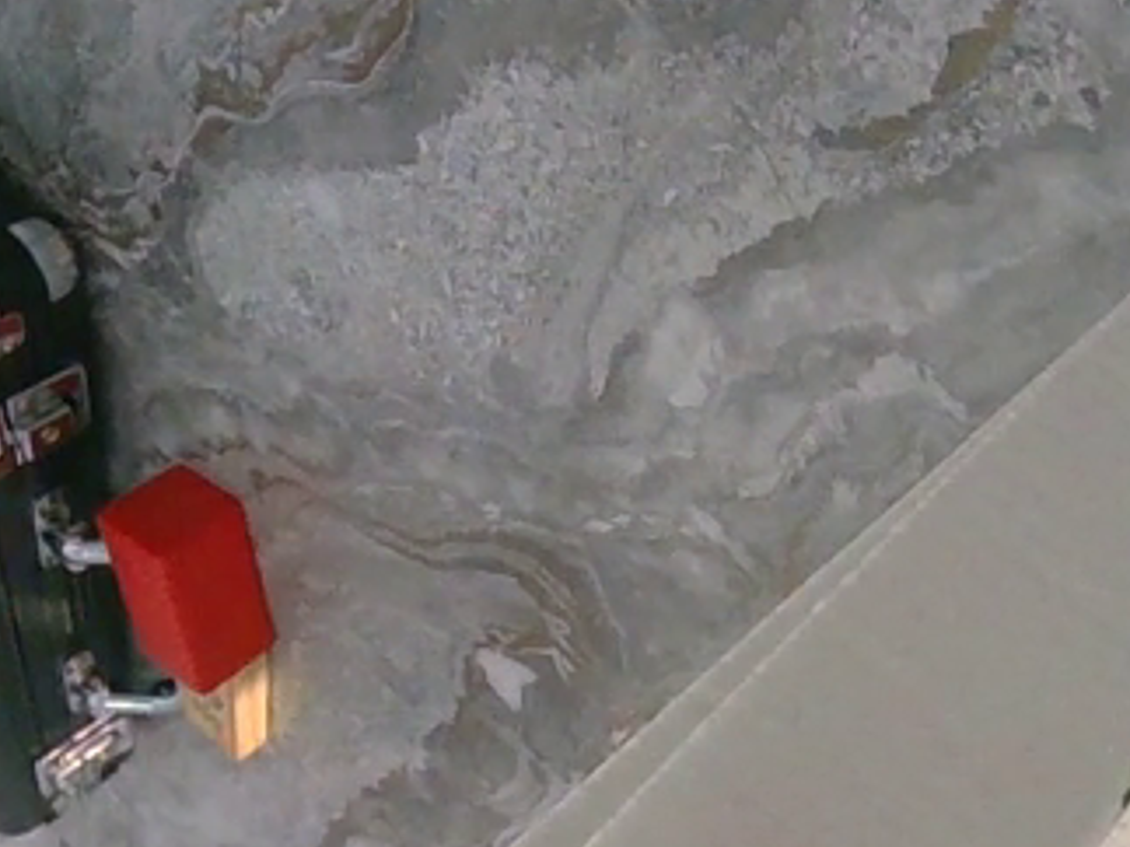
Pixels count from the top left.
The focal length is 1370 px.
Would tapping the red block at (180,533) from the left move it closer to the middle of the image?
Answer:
yes
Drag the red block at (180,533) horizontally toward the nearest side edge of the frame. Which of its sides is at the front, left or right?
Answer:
left
